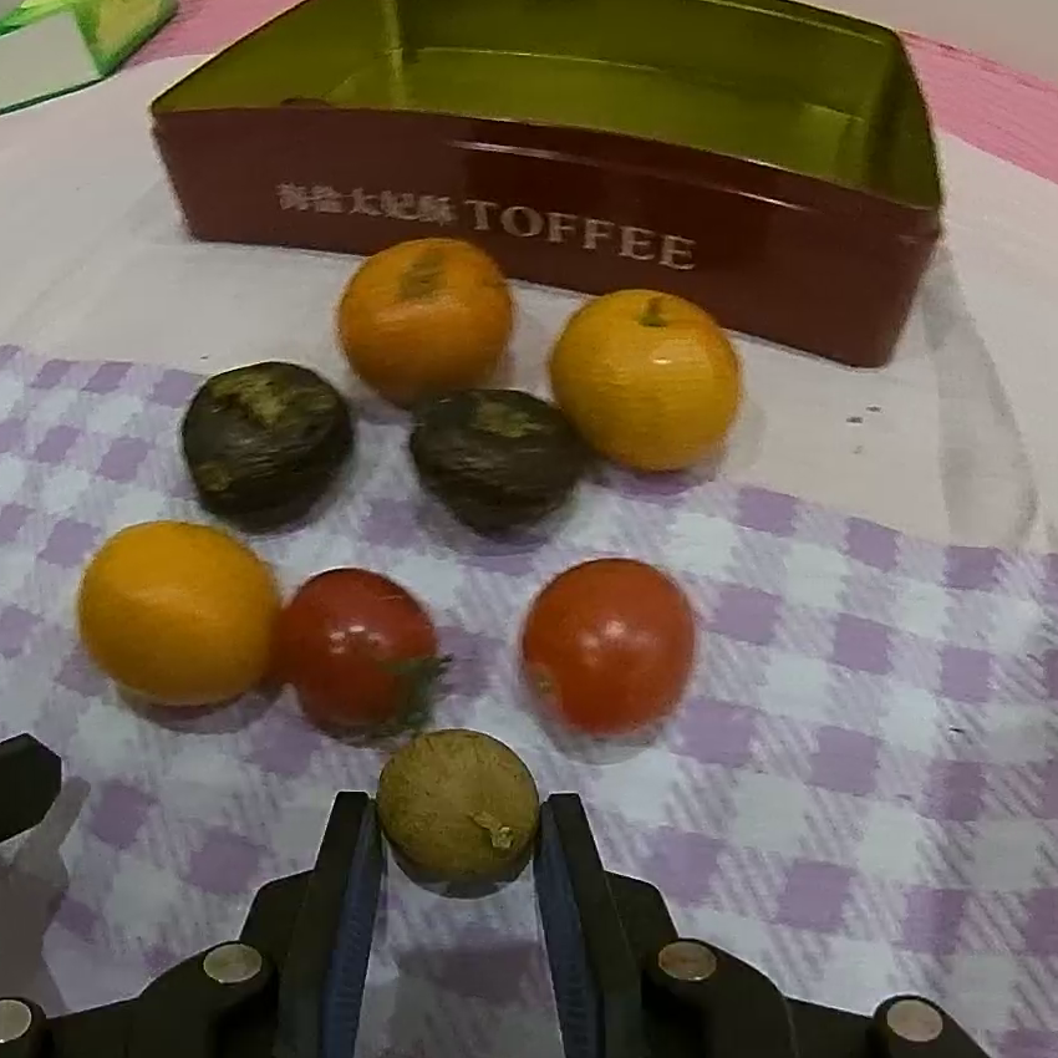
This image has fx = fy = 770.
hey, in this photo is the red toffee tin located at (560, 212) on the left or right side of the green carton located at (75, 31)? right
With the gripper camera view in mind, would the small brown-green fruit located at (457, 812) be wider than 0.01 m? yes
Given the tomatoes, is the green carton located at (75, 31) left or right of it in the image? left
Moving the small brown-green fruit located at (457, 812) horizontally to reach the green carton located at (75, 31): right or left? left
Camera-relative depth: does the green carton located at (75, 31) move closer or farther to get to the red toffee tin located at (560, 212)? closer
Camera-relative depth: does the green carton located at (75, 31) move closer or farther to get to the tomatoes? closer
